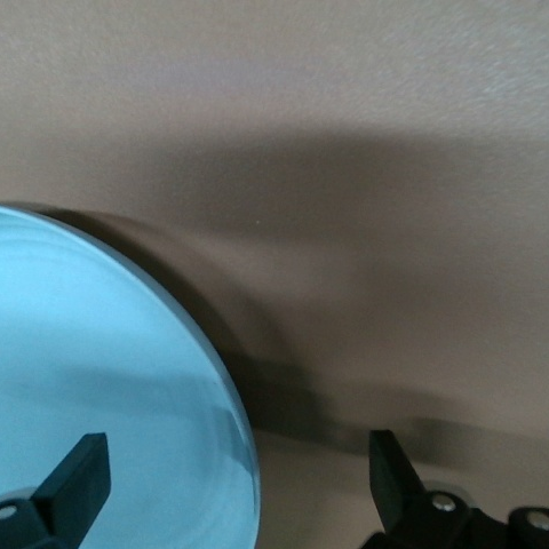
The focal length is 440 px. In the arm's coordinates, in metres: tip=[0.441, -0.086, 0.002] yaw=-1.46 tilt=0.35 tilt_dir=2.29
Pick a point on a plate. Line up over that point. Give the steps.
Plate: pixel (52, 378)
Going straight down, the gripper lands at: (245, 430)
Gap right in the image ~ -0.090 m
Gap up in the image ~ 0.007 m
Image right, in the arm's axes = (cos(yaw), sin(yaw)) = (cos(-1.46), sin(-1.46)) = (0.111, -0.994)
Image up, in the arm's axes = (-sin(yaw), cos(yaw)) = (0.994, 0.111)
Move = gap right * image right + gap up * image up = -0.090 * (0.111, -0.994) + 0.007 * (0.994, 0.111) = (-0.003, 0.090) m
Goal = tip + move = (0.441, -0.086) + (-0.003, 0.090) = (0.438, 0.004) m
Distance to move = sqrt((-0.003)**2 + 0.090**2) = 0.090 m
Already lined up (within 0.02 m)? 0.090 >= 0.02, so no
